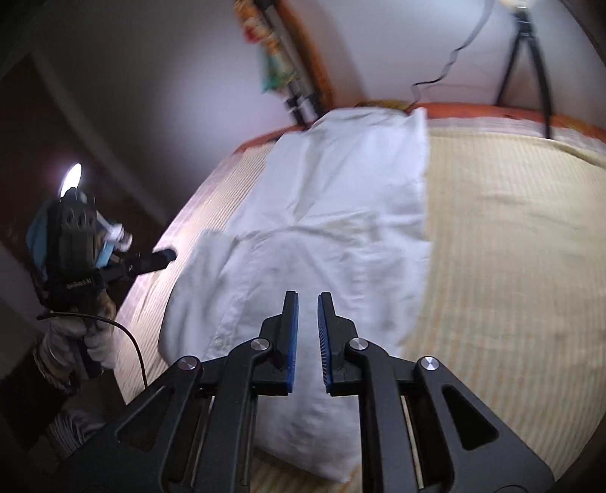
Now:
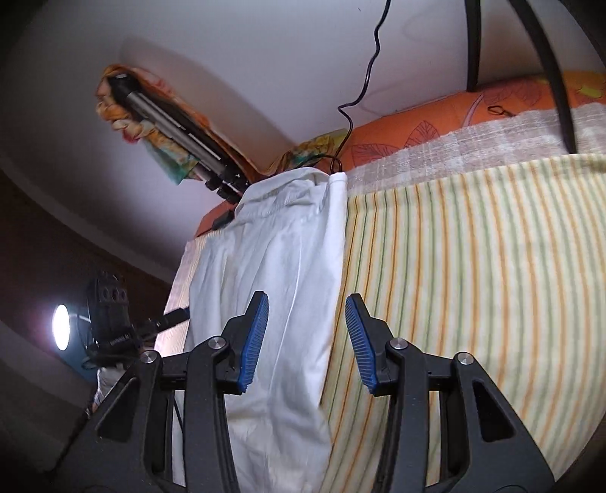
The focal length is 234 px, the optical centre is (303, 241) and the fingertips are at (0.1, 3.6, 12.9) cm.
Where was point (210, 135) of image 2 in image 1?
[312, 64]
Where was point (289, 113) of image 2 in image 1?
[375, 73]
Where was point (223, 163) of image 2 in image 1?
[312, 89]
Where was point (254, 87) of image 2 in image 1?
[361, 47]
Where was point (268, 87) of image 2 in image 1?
[372, 52]
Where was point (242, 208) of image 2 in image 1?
[322, 122]
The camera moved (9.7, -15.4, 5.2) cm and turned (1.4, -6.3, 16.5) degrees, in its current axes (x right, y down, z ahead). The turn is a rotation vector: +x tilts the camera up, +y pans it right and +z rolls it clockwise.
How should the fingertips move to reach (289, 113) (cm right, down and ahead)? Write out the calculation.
Same point in image 1: (375, 73)
Lens distortion: too large to triangulate
Estimated depth ≈ 27.1 cm
Right of the camera ≈ -1.8 cm
Down from the camera ≈ -16.5 cm
From the fingertips = (right, down, depth) - fingertips = (-1.8, -16.5, 27.1) - (0.1, 3.6, 12.9) = (-1.9, -20.1, 14.2) cm
Would the fingertips close on that exact spot? no
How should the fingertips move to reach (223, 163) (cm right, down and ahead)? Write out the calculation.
Same point in image 1: (312, 89)
Lens distortion: large, but it mostly cancels out here
Corrected for the turn = (312, 89) rotated by (-1.4, 6.3, -16.5) degrees = (295, 97)
Disparity in x = 295 - 223 = 72 px
Pixels from centre = 295 - 303 = -8 px
Depth = (focal length * move right - pixels from centre * move ahead) / disparity = (234 * 9.7 - (-8) * 5.2) / 72 = (2269.8 - (-41.6)) / 72 = 2311.4 / 72 = 32.1 cm
Right of the camera ≈ -11.9 cm
Down from the camera ≈ -11.6 cm
From the fingertips = (right, down, depth) - fingertips = (-11.9, -11.6, 32.1) - (0.1, 3.6, 12.9) = (-12.0, -15.2, 19.2) cm
Would the fingertips close on that exact spot? no
